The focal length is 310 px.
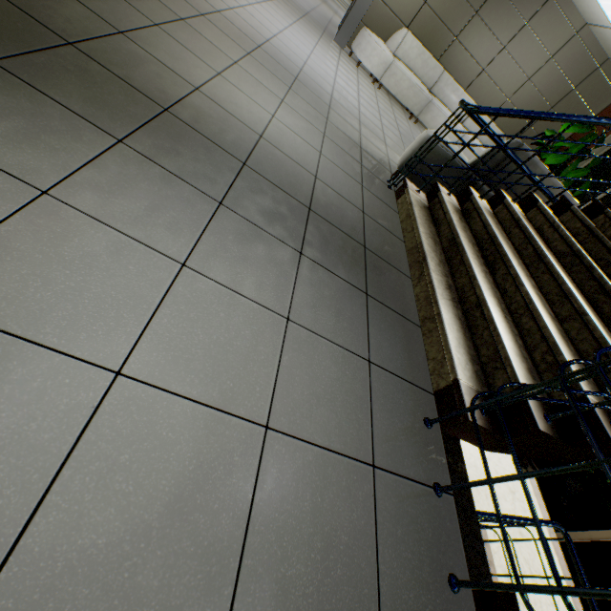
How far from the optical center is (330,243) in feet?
6.56

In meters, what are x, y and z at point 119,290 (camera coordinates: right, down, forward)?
(-0.62, -0.05, 1.02)

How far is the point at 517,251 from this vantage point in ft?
9.09

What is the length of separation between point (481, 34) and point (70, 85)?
889 cm

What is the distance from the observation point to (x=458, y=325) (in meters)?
2.04

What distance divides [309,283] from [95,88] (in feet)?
4.66

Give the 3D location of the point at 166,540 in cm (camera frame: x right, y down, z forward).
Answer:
(-34, 58, 75)

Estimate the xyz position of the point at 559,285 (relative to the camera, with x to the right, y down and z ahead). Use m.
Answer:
(1.93, -0.15, 2.32)

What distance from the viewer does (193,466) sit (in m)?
0.87

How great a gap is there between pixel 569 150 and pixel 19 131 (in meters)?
8.69

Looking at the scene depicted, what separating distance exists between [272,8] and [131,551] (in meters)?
7.01

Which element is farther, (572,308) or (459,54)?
(459,54)

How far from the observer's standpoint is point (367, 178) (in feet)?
10.4

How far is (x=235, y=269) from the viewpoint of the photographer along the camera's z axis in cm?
138

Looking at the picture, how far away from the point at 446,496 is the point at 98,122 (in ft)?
7.58

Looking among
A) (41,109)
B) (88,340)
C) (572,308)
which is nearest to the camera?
(88,340)

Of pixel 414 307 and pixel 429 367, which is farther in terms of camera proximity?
pixel 414 307

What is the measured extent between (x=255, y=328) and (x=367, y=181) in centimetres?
241

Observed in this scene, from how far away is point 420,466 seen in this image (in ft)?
4.56

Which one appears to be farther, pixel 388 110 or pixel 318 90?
pixel 388 110

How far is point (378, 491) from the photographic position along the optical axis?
3.90 feet

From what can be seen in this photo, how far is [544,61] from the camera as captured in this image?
7.00m

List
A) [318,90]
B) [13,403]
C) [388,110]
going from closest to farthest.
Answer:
[13,403]
[318,90]
[388,110]
